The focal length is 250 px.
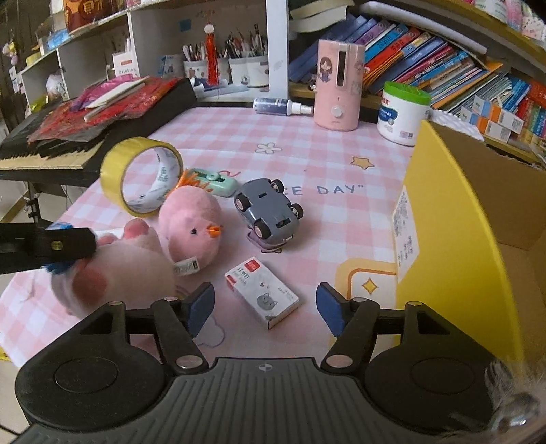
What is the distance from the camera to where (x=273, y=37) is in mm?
401

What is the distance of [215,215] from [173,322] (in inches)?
5.75

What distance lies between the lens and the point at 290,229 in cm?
21.4

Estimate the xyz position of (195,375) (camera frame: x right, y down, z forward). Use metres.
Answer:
(-0.016, 0.035, 0.051)

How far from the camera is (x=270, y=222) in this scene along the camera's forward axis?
0.208 metres

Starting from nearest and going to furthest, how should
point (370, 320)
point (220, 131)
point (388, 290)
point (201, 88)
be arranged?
point (370, 320), point (388, 290), point (220, 131), point (201, 88)

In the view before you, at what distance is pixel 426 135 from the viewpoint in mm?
170

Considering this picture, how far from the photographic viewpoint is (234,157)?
0.359 metres

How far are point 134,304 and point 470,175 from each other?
12.00 inches

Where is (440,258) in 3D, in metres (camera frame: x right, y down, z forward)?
(0.106, 0.019, 0.125)

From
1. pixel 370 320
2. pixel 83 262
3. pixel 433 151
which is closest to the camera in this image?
pixel 370 320

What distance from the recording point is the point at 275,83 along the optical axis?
470 mm

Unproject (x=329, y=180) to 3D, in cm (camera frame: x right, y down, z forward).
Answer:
(8.3, -5.8, 31.2)

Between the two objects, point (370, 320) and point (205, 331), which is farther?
point (205, 331)

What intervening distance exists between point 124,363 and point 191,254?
147 mm

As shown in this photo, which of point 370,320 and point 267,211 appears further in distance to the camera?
point 267,211

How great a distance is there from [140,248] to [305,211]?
17.4 cm

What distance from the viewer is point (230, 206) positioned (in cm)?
28.0

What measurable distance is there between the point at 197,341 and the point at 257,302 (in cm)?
5.5

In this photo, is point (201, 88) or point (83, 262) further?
point (201, 88)

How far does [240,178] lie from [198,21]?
72.1cm

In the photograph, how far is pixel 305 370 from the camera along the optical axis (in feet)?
0.177

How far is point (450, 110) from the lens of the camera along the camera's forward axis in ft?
1.444
